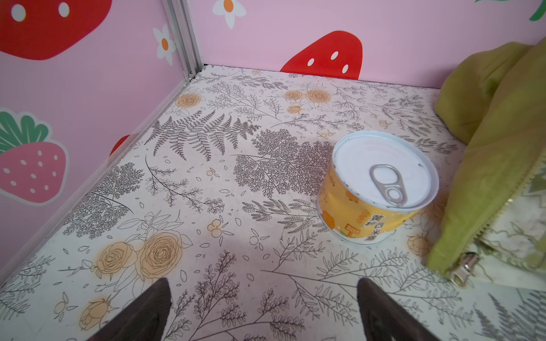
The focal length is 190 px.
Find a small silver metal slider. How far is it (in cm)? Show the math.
Position in the image: (465, 270)
Opposite edges: (455, 284), (471, 252)
Apparent size = √((471 − 455)² + (284 − 252)²) = 36 px
True size ≈ 2.9 cm
Distance from the camera = focal length × true size ÷ apparent size = 190 × 2.9 ÷ 36 = 15.3 cm
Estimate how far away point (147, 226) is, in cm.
18.8
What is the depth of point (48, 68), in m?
0.21
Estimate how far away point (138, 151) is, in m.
0.25
